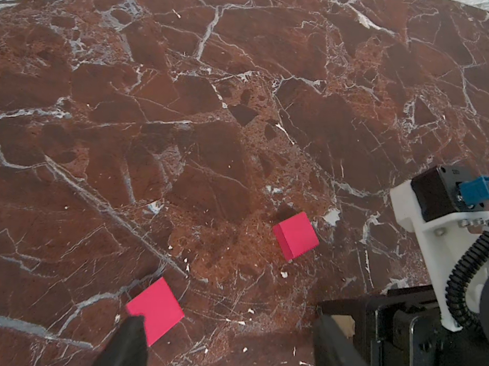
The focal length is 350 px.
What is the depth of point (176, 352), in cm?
25.1
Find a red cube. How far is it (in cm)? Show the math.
Location: (154, 303)
Edge pixels: (143, 291), (167, 330)
Size in pixels = √((167 - 143)² + (330 - 291)²) = 46 px
Actual size ≈ 3.0 cm
Distance = focal length · actual size / size in pixels = 350 · 3.0 / 46 = 22.8 cm
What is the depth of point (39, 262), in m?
0.243
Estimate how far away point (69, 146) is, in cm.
28.3
